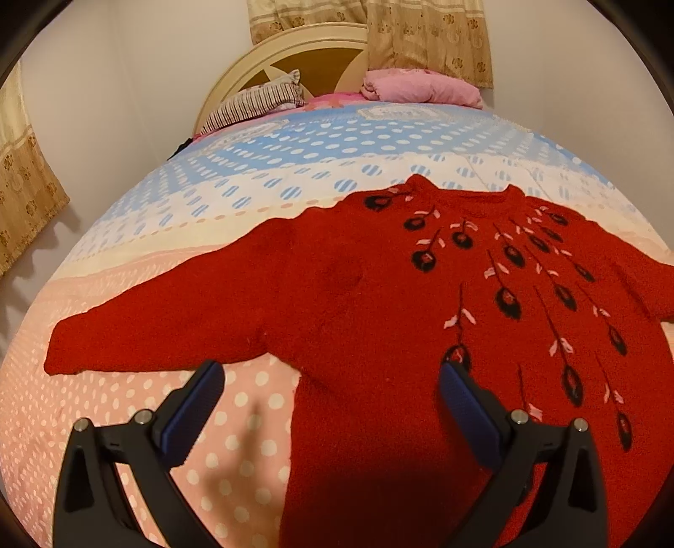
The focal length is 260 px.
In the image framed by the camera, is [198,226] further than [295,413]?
Yes

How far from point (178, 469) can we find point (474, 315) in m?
0.222

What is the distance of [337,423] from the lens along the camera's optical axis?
12.3 centimetres

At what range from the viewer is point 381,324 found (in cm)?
16.0

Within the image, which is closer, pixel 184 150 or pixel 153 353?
pixel 153 353

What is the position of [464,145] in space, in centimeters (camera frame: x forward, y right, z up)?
(42.7, 28.6, 29.8)

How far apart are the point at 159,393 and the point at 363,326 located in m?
0.165

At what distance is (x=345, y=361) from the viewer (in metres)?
0.145

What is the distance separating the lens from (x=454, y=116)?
64.4 cm

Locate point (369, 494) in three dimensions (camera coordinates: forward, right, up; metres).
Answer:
(0.093, 0.019, -0.099)

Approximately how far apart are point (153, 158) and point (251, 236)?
7.157ft

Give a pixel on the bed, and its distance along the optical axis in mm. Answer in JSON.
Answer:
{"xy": [236, 421], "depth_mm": 137}

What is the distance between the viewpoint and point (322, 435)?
0.393 feet

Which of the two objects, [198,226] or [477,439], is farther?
[198,226]

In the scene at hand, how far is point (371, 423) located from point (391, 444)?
0.016 m

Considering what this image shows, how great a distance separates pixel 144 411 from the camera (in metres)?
0.064

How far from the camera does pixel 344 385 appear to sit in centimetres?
13.5

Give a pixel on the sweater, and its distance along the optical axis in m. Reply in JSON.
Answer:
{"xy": [378, 303], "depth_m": 0.173}

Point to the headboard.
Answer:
[269, 55]

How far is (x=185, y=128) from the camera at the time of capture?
143.7 centimetres
